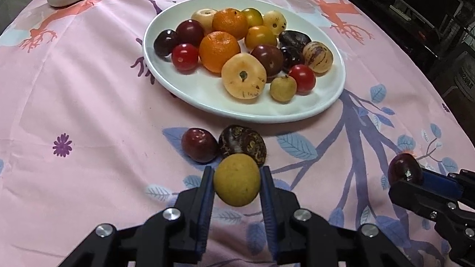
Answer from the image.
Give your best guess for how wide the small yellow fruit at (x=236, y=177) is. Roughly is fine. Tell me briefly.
About 24 mm.
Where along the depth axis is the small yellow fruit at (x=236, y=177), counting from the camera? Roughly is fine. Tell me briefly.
Maybe 109 mm.
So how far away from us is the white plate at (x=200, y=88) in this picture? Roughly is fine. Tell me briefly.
About 239 mm from the camera.
